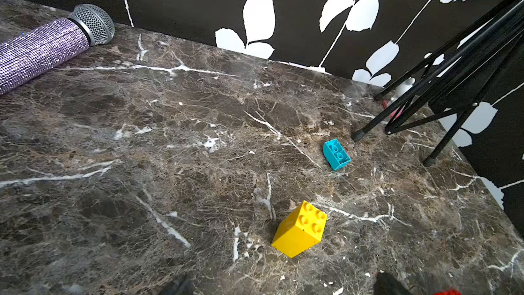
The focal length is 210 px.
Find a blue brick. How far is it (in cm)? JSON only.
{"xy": [335, 153], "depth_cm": 39.1}
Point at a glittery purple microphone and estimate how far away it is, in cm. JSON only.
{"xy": [33, 45], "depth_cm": 26.0}
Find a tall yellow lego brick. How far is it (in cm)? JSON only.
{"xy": [298, 234], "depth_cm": 23.1}
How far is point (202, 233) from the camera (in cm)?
25.7
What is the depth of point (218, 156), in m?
0.32
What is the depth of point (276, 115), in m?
0.42
